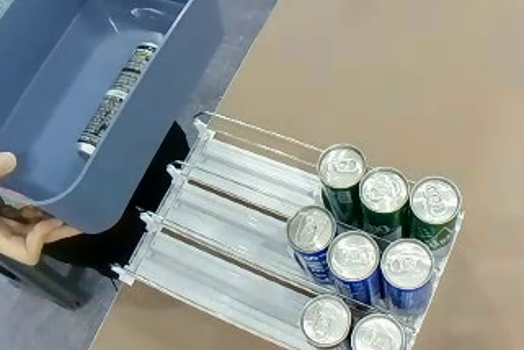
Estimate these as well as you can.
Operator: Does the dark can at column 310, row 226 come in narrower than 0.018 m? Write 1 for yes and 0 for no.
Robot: 0
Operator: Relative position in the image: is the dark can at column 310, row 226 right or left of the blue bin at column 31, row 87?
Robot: right
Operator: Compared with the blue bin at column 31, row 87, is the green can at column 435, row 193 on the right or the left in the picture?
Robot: right
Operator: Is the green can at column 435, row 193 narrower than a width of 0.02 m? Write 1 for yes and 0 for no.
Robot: 0
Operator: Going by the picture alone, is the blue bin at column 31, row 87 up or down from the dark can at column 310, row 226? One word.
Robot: up
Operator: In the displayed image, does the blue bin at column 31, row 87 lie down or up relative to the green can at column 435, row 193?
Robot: up
